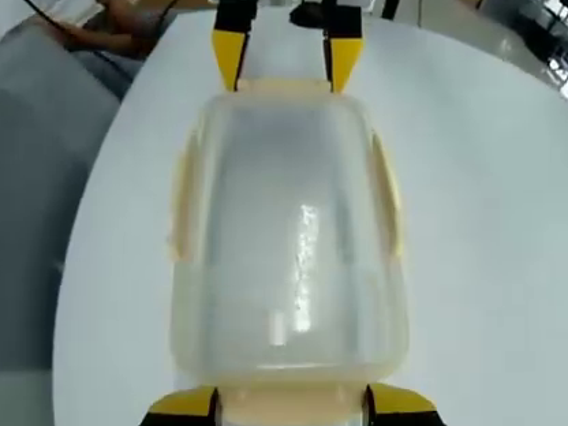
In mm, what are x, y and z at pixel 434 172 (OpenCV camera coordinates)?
(152, -45, 265)

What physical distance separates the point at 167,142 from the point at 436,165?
0.900ft

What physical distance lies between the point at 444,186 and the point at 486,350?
0.533 feet

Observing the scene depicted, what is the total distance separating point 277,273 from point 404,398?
0.097 m

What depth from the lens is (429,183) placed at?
25.8 cm

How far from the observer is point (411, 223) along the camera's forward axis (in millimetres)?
237

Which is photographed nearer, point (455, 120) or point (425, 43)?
point (455, 120)

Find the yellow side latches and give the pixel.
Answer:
(179,201)

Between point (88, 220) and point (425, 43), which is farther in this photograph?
point (425, 43)

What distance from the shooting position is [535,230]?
243mm

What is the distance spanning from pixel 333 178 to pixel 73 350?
0.254m

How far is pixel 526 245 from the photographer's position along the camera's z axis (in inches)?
9.18

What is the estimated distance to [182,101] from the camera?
29.9 cm

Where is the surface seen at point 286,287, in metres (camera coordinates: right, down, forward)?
(0.001, 0.041, 0.156)

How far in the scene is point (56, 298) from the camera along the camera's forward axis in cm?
21.3

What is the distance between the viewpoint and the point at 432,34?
17.24 inches

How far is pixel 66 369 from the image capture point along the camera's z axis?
16.8 cm
